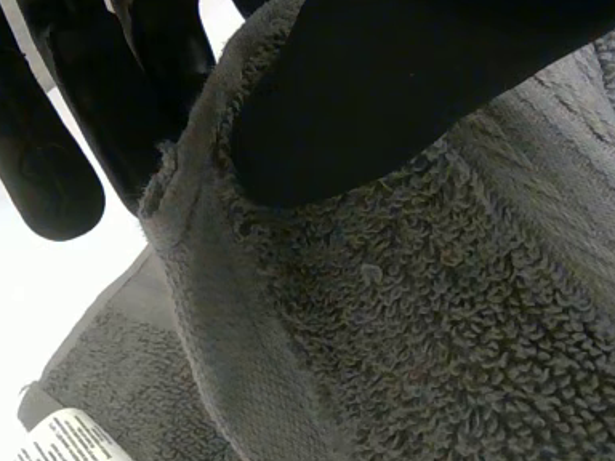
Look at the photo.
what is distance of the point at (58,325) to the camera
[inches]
12.4 inches
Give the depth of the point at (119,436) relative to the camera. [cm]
23.6 centimeters
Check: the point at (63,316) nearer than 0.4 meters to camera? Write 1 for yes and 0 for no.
1
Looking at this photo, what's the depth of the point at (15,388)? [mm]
297 millimeters
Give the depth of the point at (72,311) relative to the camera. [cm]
31.8 centimeters
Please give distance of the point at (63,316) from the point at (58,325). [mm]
6 millimeters
